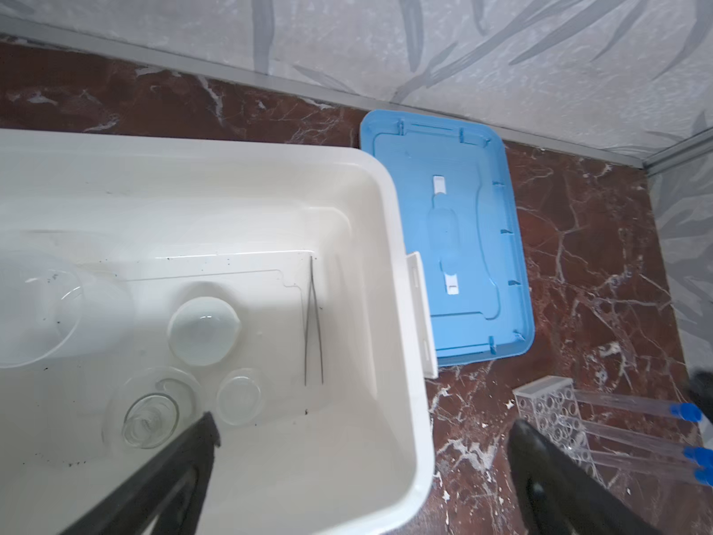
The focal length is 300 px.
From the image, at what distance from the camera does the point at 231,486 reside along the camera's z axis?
0.23 meters

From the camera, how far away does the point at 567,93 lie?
18.66 inches

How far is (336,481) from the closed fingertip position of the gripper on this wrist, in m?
0.16

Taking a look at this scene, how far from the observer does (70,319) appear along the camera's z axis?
0.29m

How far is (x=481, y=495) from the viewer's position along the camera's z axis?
38.3 cm

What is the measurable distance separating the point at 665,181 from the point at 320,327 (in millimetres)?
803

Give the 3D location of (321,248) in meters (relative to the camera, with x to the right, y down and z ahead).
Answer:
(-0.042, -0.022, 0.365)

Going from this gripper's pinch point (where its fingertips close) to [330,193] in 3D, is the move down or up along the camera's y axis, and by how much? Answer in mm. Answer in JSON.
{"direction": "up", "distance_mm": 109}

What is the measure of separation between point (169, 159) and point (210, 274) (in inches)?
6.45

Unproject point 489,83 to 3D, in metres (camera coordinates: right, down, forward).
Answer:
(0.201, -0.261, 0.450)

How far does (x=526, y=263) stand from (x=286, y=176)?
0.41 meters

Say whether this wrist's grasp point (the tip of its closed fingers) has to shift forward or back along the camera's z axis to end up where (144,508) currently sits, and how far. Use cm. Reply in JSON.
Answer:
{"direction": "back", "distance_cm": 2.8}

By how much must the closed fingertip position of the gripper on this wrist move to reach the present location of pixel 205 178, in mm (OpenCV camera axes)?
(-108, -110, 121)

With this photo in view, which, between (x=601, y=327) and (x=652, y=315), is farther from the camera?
(x=652, y=315)

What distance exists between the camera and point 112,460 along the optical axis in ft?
0.93

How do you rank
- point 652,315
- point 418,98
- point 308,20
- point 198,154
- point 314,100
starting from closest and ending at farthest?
point 198,154 → point 308,20 → point 314,100 → point 418,98 → point 652,315

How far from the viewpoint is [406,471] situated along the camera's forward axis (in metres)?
0.20

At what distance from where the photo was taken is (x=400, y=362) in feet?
0.68

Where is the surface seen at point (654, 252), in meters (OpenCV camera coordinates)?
(0.578, -0.028, 0.573)

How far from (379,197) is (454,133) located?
32.1 cm

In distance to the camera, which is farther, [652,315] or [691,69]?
[652,315]

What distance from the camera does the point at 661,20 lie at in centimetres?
36.6

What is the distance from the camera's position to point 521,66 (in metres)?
0.42

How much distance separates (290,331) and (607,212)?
0.60 meters

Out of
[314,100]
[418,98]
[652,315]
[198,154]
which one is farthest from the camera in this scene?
[652,315]

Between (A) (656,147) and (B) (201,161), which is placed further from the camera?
(A) (656,147)

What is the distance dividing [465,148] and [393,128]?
123 millimetres
